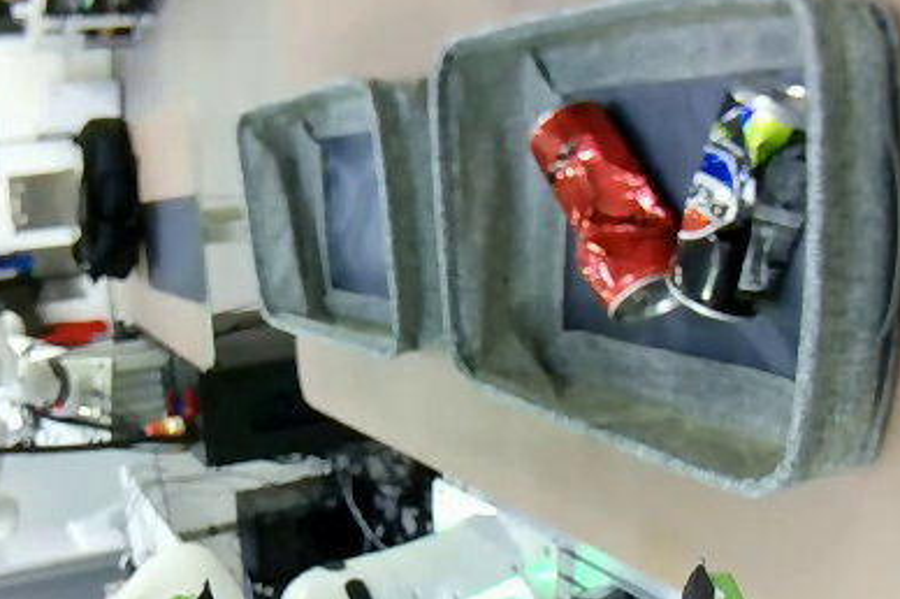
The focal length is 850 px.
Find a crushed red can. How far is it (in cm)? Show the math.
Position in the image: (625, 226)
Edges: (572, 105), (654, 315)
Size in the image = √((654 − 572)² + (315 − 105)²) = 225 px
True size ≈ 12.9 cm
Depth = focal length × true size / size in the image = 850 × 12.9 / 225 = 48.7 cm
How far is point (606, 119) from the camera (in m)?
0.467
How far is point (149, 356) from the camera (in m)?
2.207
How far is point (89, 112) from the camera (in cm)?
583.1
